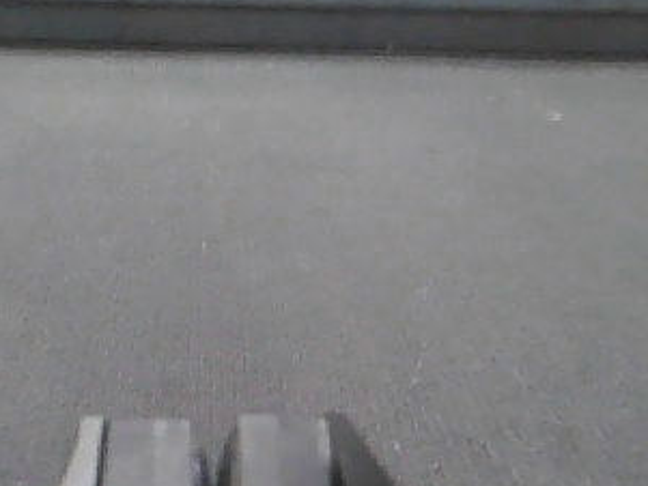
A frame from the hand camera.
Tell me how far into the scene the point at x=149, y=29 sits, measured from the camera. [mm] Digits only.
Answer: 906
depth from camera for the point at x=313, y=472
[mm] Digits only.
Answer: 101
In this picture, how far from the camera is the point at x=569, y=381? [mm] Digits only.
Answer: 450
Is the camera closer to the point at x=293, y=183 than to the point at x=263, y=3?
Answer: Yes
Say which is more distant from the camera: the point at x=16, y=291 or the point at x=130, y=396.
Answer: point at x=16, y=291
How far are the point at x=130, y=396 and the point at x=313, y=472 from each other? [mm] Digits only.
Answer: 328
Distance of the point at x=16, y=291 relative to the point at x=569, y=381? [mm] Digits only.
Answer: 249
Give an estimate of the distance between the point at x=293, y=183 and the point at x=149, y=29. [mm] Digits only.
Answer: 330
